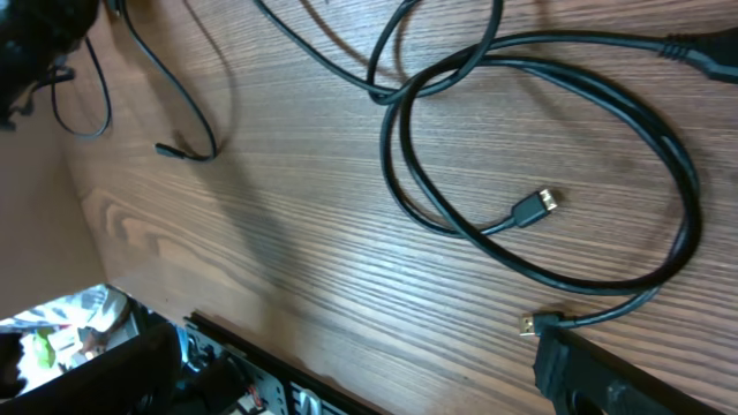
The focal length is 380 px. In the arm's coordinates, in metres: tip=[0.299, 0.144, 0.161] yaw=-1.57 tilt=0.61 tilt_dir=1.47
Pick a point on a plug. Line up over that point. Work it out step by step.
Plug: pixel (706, 51)
Where the gripper would land: (528, 181)
Offset right in the picture ≈ 0.063 m
Offset up in the picture ≈ 0.073 m
Picture right, in the arm's axes = (cos(yaw), sin(yaw)) = (cos(-1.57), sin(-1.57)) = (0.001, -1.000)
Picture up, in the arm's axes = (-sin(yaw), cos(yaw)) = (1.000, 0.001)
Move = offset right × picture right + offset up × picture up = 0.063 × (0.001, -1.000) + 0.073 × (1.000, 0.001) = (0.073, -0.063) m
New position = tip + move = (0.299, 0.144) + (0.073, -0.063) = (0.372, 0.081) m
Length of the move = √(0.073² + (-0.063)²) = 0.096 m
Lined up before the move (within 0.02 m)? 0.096 ≥ 0.02, so no
